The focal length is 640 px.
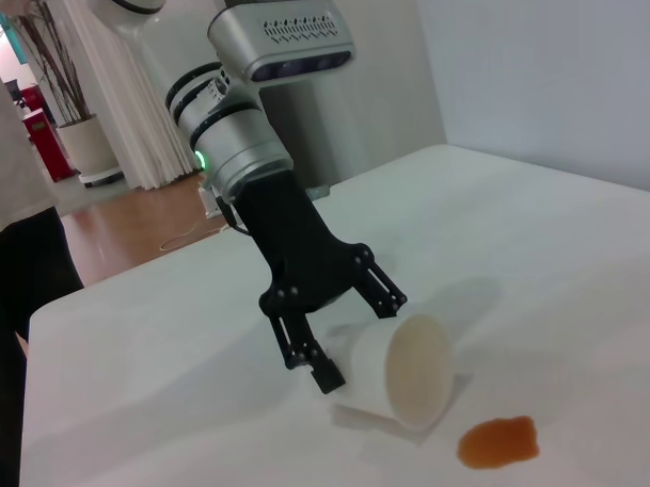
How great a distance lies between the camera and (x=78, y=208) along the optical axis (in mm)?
3711

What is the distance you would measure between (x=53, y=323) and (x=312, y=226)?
440mm

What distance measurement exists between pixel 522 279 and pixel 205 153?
28.2 cm

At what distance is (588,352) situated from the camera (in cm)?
42.8

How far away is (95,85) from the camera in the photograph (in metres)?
3.546

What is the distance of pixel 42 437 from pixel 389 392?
30.4 centimetres

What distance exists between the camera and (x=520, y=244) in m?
0.585

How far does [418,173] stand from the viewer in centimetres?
83.6

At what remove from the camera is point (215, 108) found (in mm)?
398

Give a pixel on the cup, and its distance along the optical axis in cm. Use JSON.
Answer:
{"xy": [400, 370], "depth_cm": 39.1}

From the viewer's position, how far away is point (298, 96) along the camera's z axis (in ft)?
5.931

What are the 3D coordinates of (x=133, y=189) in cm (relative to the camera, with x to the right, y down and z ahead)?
(-110.0, -31.4, 376.8)

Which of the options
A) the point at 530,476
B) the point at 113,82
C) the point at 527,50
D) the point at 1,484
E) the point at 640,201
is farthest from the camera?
the point at 113,82

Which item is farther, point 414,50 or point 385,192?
point 414,50

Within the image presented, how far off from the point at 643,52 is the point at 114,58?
3301 millimetres

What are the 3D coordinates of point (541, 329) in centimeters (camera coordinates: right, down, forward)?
(15.6, 6.2, 46.3)

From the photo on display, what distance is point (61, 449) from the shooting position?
0.499 metres
